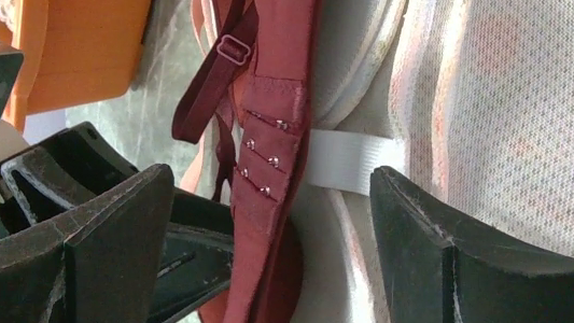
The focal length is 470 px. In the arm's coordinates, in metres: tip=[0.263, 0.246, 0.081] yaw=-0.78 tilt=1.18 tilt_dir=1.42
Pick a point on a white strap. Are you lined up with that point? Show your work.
White strap: at (346, 153)
Where the gripper would land if lowered straight down: (412, 160)
Offset right in the image ≈ -0.009 m
Offset up in the image ≈ 0.004 m
Image right, in the arm's axes = (cos(yaw), sin(yaw)) = (cos(-0.78), sin(-0.78)) = (0.711, -0.703)
Image up, in the arm's axes = (-sin(yaw), cos(yaw)) = (0.703, 0.711)
Move = offset right × image right + offset up × image up = -0.009 × (0.711, -0.703) + 0.004 × (0.703, 0.711) = (-0.004, 0.009) m
Target = tip + move = (0.263, 0.246) + (-0.004, 0.009) = (0.259, 0.255) m
Distance to move = √((-0.004)² + 0.009²) = 0.010 m
Lined up (within 0.02 m)? 0.010 < 0.02, so yes
